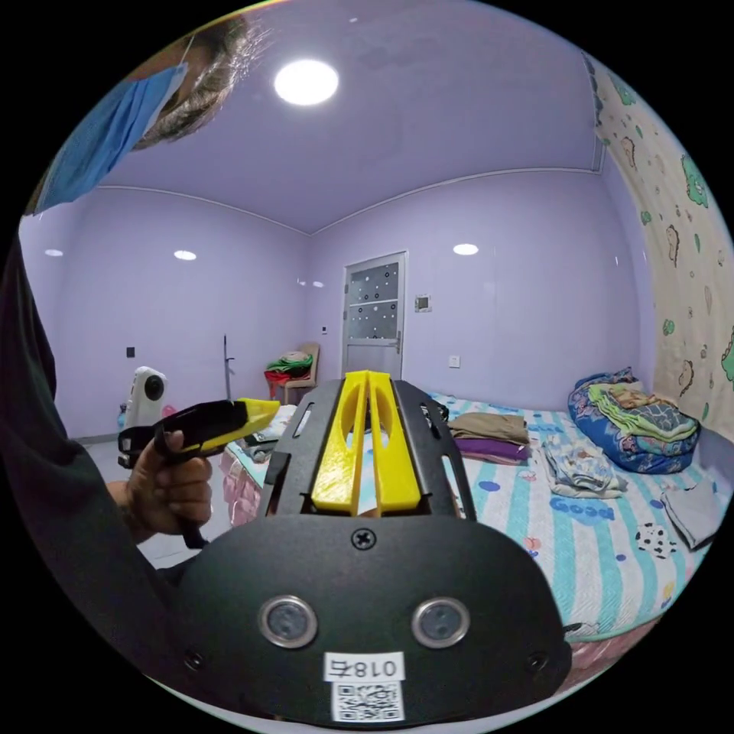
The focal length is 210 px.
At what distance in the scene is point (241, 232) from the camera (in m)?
2.124

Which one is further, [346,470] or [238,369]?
[238,369]

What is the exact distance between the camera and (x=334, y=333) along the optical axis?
2.730 m

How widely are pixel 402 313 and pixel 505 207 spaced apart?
4.762ft

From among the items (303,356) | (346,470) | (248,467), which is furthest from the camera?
(303,356)

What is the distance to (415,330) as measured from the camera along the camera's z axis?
204.6 centimetres

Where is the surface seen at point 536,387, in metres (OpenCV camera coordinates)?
(1.325, 0.105, 1.399)

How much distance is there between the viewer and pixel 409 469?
0.222ft

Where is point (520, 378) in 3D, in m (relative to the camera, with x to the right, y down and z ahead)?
(1.216, 0.033, 1.480)

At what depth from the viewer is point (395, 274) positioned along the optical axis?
2.120m

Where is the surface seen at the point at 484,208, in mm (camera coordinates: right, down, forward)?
(1054, -1508, 1451)

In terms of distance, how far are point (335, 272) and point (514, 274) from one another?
6.957ft

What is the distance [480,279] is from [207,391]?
10.072 feet

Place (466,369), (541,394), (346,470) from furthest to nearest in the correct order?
(466,369) → (541,394) → (346,470)

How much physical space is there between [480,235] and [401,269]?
86.7cm

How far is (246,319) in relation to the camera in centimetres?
241.0

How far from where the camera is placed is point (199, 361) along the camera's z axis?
2.001 m

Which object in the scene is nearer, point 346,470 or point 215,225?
point 346,470

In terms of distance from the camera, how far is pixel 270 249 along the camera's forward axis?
2.498 metres

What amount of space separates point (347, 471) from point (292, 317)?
10.496 ft

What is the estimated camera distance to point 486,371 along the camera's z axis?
65.11 inches

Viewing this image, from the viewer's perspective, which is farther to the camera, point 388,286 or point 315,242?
point 315,242

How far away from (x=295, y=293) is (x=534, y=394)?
3.136m
